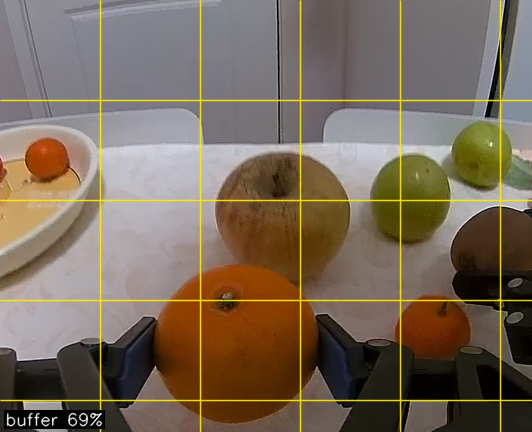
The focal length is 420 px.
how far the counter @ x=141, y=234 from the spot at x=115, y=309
6.5 cm
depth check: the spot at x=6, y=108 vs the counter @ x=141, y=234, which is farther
The spot at x=6, y=108 is farther.
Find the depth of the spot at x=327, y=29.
109.0 cm or so.
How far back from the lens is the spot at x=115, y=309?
The camera is 22.1 cm from the spot at x=115, y=309.
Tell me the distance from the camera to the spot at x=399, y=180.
25.1 cm.
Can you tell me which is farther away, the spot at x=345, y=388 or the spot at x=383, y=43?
Looks like the spot at x=383, y=43.
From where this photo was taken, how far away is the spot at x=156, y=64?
Depth: 117.3 cm.
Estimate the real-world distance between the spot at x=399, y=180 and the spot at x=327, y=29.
Estimated: 98.0 cm.
